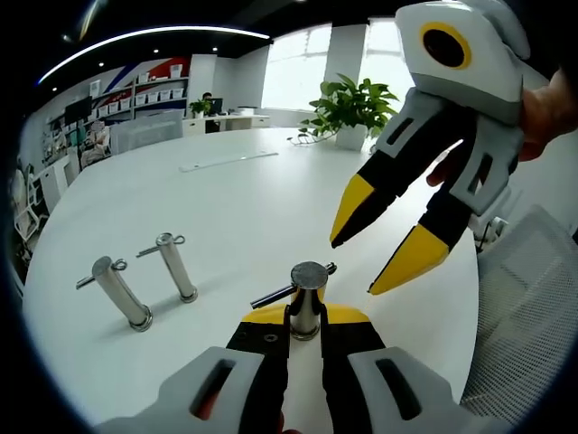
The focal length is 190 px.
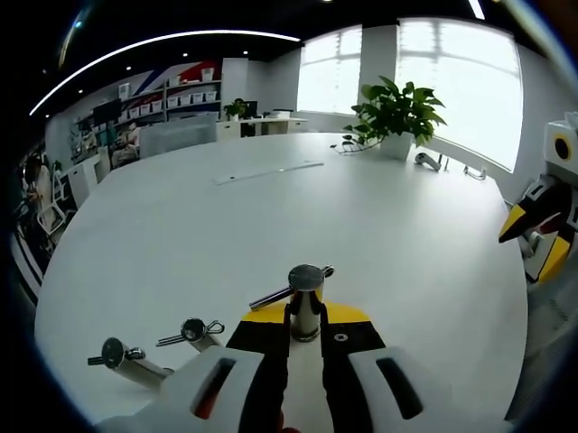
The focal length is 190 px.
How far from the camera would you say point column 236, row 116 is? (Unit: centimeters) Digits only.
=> 276.5
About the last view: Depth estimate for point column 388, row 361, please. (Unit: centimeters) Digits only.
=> 4.9
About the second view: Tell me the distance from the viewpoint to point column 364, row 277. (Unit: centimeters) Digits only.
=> 18.3
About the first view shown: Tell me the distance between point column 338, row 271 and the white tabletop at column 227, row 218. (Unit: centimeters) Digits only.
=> 15.8
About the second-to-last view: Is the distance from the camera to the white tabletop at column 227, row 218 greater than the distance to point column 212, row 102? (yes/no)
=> No
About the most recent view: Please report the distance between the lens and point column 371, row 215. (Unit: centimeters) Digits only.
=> 29.1
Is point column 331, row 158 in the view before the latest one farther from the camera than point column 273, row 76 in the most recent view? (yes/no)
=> No
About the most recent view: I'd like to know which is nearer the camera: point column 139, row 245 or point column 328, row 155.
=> point column 139, row 245
